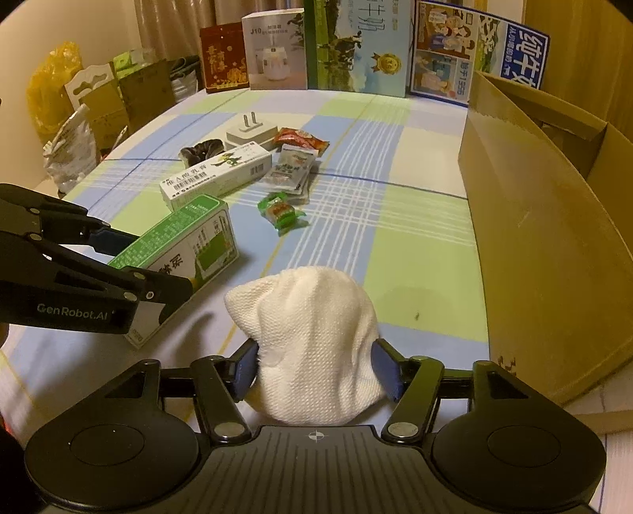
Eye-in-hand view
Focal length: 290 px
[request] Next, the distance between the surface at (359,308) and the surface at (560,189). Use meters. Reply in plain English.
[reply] As the crow flies, the surface at (359,308) to the surface at (560,189) is 0.115 m.
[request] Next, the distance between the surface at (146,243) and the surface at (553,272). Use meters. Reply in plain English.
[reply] As the crow flies, the surface at (146,243) to the surface at (553,272) is 0.234 m.
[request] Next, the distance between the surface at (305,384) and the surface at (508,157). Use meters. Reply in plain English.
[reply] As the crow flies, the surface at (305,384) to the surface at (508,157) is 0.199 m.
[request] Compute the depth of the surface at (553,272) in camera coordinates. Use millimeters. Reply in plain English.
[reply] The range from the camera to the surface at (553,272) is 106 mm.
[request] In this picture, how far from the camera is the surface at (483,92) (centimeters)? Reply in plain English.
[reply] Along the camera's viewing axis, the surface at (483,92) is 21.6 cm out.
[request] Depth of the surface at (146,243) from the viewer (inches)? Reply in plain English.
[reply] The range from the camera to the surface at (146,243) is 6.9 in.
